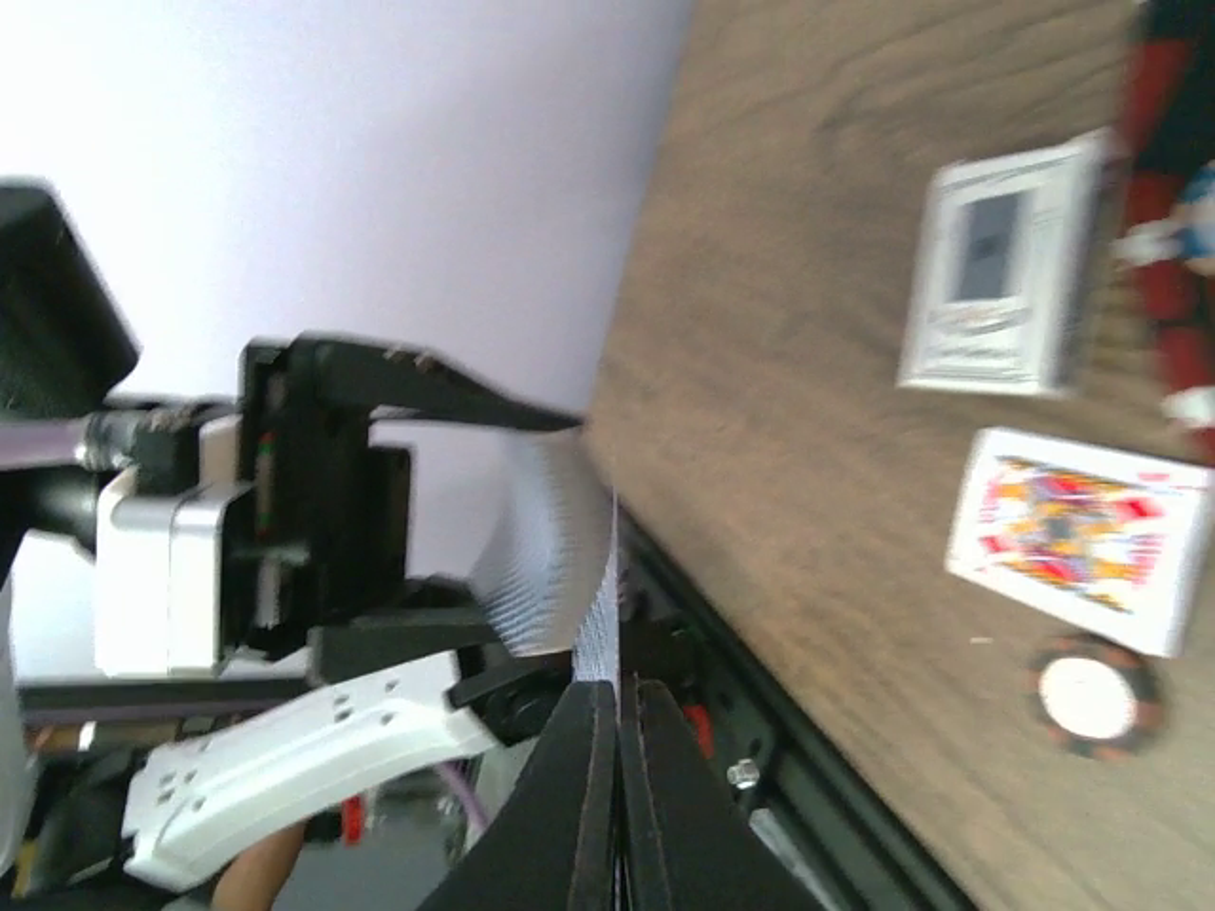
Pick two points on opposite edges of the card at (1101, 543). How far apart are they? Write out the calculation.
Physical size: about 8.6 cm
Edges: (958, 511), (1200, 566)
Apparent size = sqrt((1200 - 958)^2 + (566 - 511)^2) = 248 px
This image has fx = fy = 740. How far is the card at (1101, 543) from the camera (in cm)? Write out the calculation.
Distance from the camera = focal length * physical size / apparent size = 740 * 8.6 / 248 = 25.7 cm
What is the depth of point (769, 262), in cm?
44.2
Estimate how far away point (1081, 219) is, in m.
0.256
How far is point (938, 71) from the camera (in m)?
0.339
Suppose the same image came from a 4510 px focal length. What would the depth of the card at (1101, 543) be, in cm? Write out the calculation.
Distance from the camera = focal length * physical size / apparent size = 4510 * 8.6 / 248 = 156.4 cm
